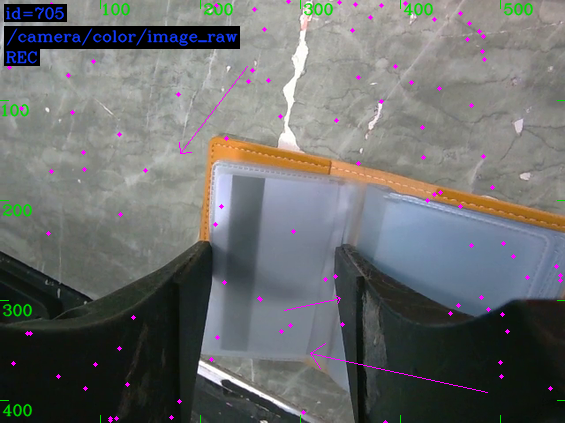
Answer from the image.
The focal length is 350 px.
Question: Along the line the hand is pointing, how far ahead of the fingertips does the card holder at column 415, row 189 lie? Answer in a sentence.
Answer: The card holder at column 415, row 189 is 0.8 cm ahead.

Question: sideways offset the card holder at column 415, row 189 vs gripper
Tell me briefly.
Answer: Just about 5.1 cm right.

